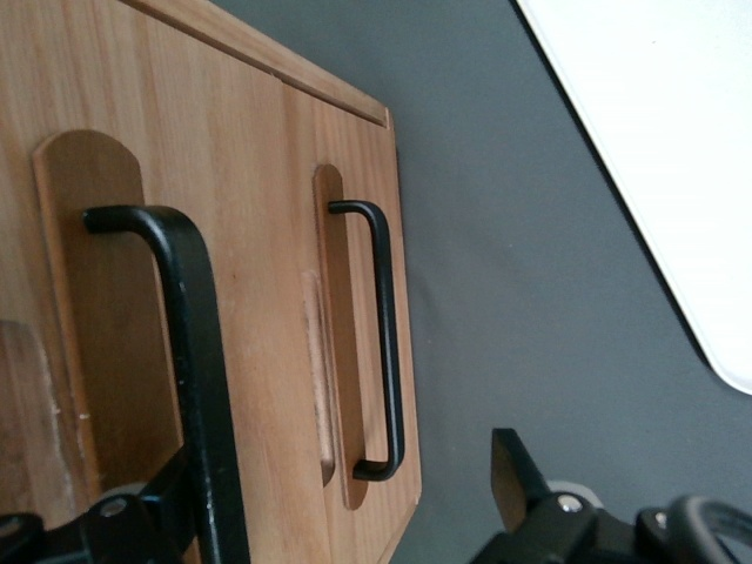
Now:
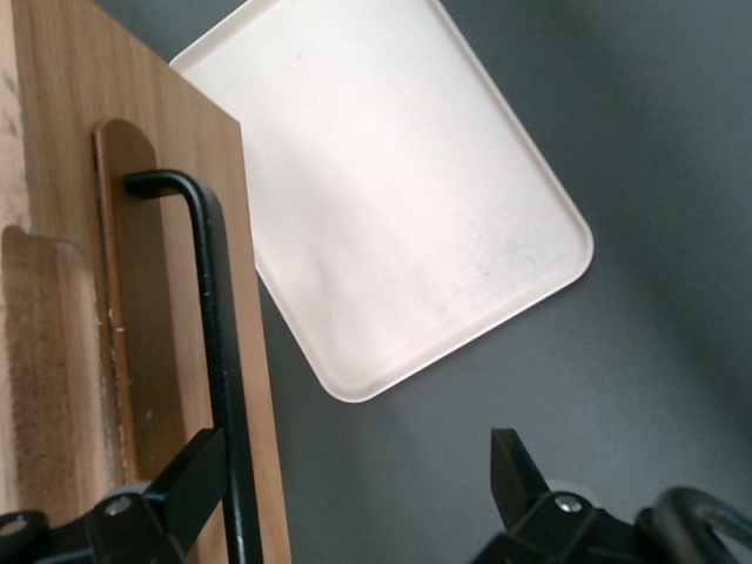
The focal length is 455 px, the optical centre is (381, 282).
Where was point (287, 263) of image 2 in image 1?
[673, 193]
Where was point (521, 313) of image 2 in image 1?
out of view
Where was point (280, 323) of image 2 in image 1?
[649, 275]
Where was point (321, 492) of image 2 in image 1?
[680, 490]
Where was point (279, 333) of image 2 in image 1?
[645, 287]
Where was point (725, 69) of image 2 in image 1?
out of view
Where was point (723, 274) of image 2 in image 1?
out of view
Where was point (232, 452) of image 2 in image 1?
on the gripper
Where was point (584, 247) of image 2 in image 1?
out of view
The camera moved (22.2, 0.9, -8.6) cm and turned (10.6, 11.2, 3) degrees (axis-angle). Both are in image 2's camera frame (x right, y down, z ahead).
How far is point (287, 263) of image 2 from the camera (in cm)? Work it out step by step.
In image 1: (673, 193)
Lens distortion: small
With the camera's turn undone = (673, 193) rotated by (-10.6, -11.2, -3) degrees = (554, 272)
Parallax in x = 554 - 287 = 267 px
Pixels from centre = 554 - 381 = 173 px
Depth = (focal length * move right - pixels from centre * move ahead) / parallax = (455 * 22.2 - 173 * (-8.6)) / 267 = (10101 - (-1487.8)) / 267 = 11588.8 / 267 = 43.4 cm
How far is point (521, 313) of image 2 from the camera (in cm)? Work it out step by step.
In image 1: out of view, so can't triangulate
Depth by eye: about 39.0 cm
